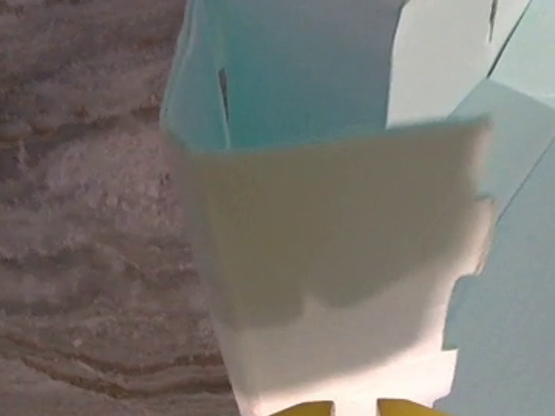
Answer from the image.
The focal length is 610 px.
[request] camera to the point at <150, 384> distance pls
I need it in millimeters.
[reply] 163
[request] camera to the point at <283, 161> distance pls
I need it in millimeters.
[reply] 68
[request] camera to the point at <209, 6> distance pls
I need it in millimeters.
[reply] 101
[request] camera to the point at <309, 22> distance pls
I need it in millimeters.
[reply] 95
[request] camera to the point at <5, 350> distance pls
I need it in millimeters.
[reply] 170
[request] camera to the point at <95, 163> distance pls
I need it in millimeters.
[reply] 216
